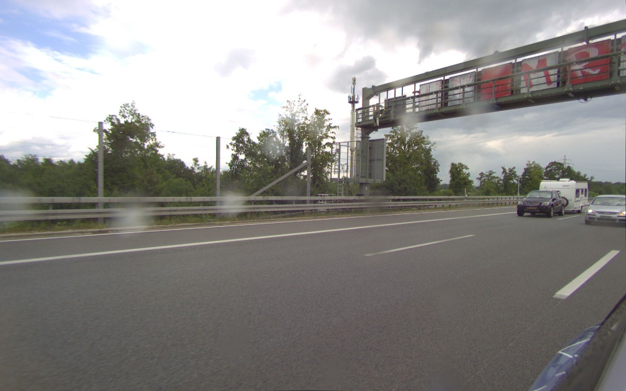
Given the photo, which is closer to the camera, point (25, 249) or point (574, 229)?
point (25, 249)

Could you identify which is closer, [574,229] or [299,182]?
[574,229]

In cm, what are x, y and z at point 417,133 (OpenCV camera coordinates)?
(1651, -847, 4912)

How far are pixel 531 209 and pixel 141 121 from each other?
38.5 m

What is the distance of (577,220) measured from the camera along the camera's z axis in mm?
17223

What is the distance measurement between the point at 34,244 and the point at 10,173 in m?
64.1

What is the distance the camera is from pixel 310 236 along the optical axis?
10627 millimetres

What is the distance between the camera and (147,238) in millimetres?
9809

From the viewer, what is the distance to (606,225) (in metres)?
15.1

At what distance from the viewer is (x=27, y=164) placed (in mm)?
63641

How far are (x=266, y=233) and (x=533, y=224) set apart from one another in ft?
40.0

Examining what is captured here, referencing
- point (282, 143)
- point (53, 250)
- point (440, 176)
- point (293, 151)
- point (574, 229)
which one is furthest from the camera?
point (440, 176)

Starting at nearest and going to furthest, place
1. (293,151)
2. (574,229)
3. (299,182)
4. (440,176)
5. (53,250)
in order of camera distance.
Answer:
1. (53,250)
2. (574,229)
3. (299,182)
4. (293,151)
5. (440,176)

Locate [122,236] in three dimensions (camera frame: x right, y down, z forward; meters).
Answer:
(-5.81, 1.35, 10.07)

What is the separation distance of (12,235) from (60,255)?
14.6 feet

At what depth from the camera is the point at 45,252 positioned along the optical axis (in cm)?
751

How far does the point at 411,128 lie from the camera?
5025cm

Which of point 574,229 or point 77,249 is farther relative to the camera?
point 574,229

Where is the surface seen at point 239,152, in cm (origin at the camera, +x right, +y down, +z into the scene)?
(-746, -401, 3457)

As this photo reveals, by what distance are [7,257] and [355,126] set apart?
66.7 ft

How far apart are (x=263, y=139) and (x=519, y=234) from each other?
106 ft

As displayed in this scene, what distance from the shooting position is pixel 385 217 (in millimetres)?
17895

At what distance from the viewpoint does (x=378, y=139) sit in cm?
2398
